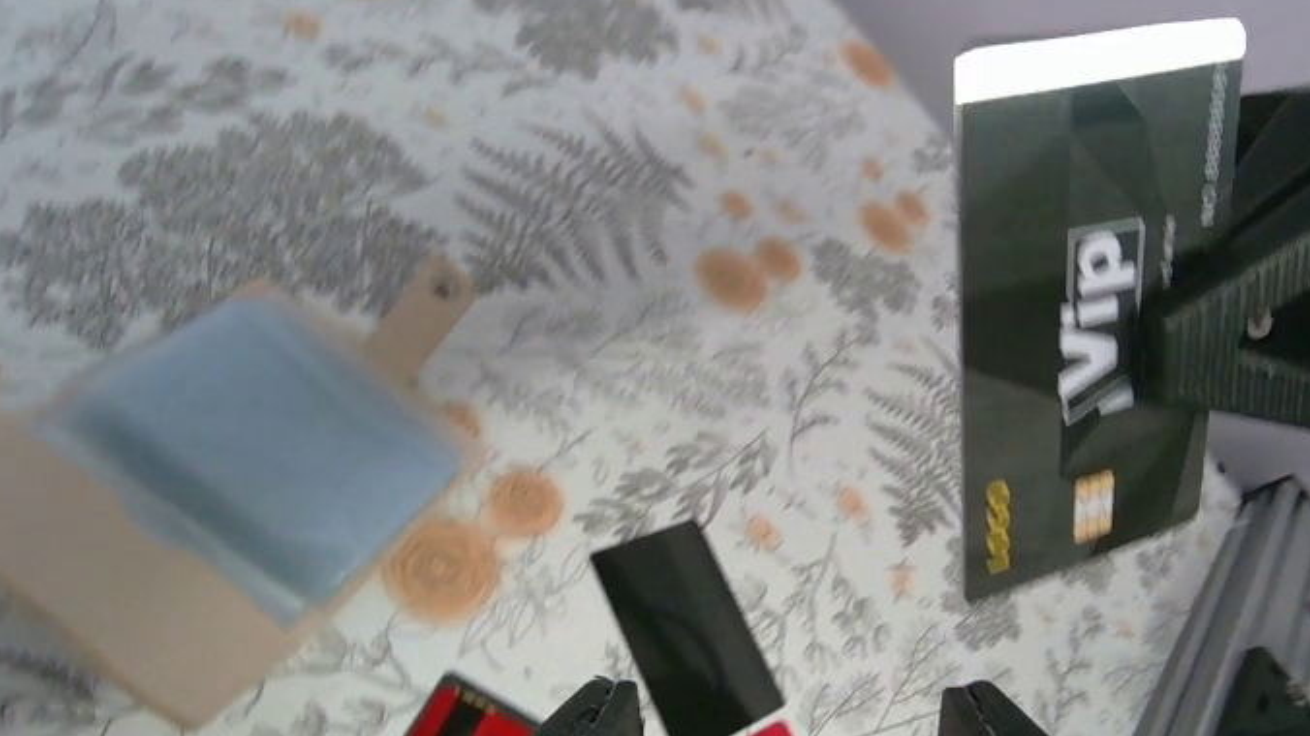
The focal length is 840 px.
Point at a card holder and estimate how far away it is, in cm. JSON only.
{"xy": [247, 485], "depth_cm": 26.0}
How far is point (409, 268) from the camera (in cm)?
34.2
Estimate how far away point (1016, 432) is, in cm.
13.0
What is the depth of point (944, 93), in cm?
68.3
